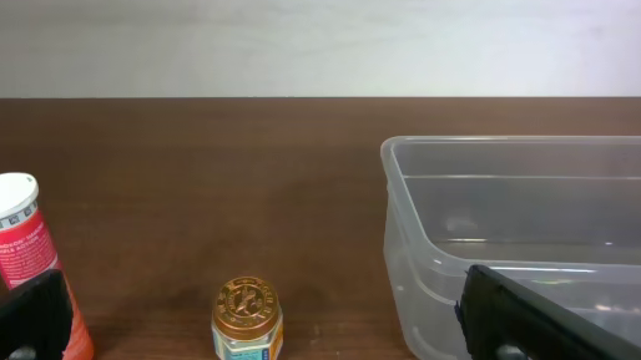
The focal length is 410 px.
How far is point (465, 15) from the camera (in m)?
0.567
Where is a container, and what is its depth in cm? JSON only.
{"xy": [540, 207], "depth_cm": 31.4}
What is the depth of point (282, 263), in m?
0.339
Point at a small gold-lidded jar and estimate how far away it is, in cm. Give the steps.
Location: (247, 312)
Opposite edges: (212, 323), (282, 323)
Size in the image = 282 - 212 = 70 px
Real size: about 4.2 cm
Distance = focal length * real size / size in the image = 410 * 4.2 / 70 = 24.6 cm
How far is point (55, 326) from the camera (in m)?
0.089
